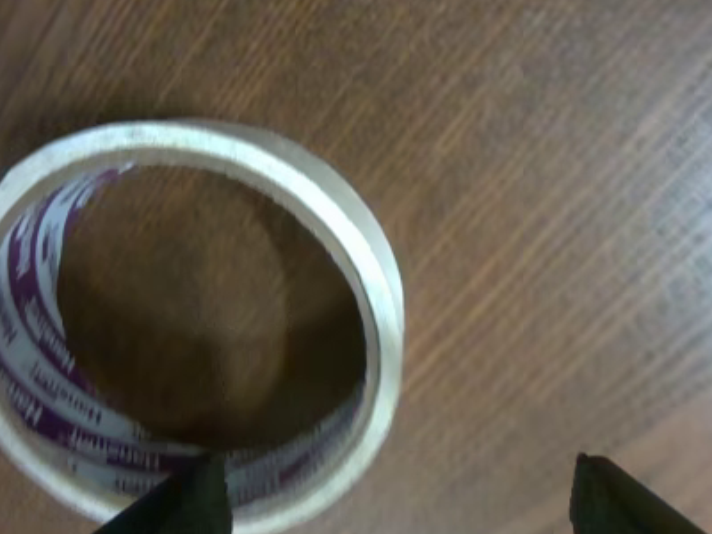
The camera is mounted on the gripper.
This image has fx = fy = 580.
the white tape roll near <75, 444> depth estimate: 5.1 inches.
lateral correction for the white tape roll near <75, 444>: 2.9 inches to the left.
